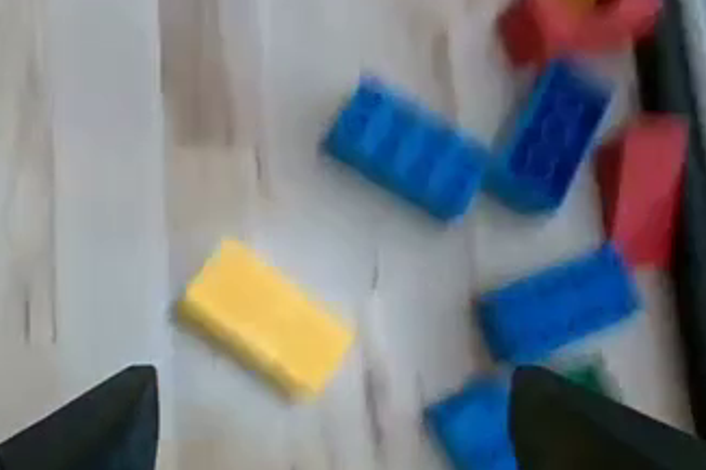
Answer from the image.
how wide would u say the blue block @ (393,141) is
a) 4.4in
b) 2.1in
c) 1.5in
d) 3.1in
c)
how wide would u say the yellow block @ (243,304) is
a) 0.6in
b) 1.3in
b)
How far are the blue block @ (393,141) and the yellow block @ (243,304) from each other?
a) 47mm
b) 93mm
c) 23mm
b)
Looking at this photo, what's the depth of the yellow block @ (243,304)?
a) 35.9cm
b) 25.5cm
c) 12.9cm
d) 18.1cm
b)
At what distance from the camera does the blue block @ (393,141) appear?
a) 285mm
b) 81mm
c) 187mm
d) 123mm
a)
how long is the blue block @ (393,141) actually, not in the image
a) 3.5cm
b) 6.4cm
b)
